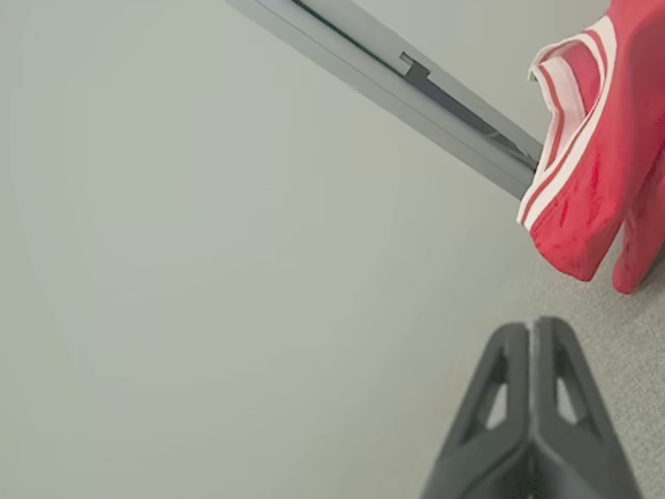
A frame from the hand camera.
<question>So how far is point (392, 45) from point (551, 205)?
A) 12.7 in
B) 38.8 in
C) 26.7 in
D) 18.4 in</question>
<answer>D) 18.4 in</answer>
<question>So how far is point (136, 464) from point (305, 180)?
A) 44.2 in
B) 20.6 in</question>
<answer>B) 20.6 in</answer>
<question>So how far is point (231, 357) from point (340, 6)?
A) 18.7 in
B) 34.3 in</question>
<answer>A) 18.7 in</answer>
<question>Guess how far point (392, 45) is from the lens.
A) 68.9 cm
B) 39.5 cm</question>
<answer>A) 68.9 cm</answer>
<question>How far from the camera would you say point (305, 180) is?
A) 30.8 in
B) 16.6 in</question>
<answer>A) 30.8 in</answer>
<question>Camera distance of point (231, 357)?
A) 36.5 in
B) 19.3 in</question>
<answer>A) 36.5 in</answer>
